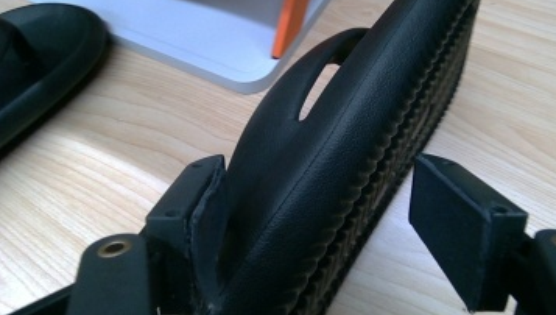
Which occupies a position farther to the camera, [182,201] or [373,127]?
[373,127]

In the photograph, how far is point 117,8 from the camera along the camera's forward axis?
29.0cm

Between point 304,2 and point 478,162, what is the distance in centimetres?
16.2

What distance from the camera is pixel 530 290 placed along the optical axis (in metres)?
0.06

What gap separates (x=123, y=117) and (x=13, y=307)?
0.413 ft

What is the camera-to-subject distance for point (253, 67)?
246 mm

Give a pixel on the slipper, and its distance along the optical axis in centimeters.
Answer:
(368, 99), 9.5 centimeters

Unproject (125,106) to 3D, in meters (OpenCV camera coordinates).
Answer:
(-0.109, -0.036, 0.247)

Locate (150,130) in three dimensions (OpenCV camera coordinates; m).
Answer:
(-0.087, -0.019, 0.236)

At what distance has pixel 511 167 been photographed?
20.9 centimetres

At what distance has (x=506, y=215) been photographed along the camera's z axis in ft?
0.21

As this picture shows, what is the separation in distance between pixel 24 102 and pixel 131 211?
0.10 m

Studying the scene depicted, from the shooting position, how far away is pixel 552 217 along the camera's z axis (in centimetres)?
19.2

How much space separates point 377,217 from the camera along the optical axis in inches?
7.50

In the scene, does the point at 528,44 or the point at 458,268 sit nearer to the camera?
the point at 458,268

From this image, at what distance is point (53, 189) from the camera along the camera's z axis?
8.57 inches

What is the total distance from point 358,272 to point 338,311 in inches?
0.91
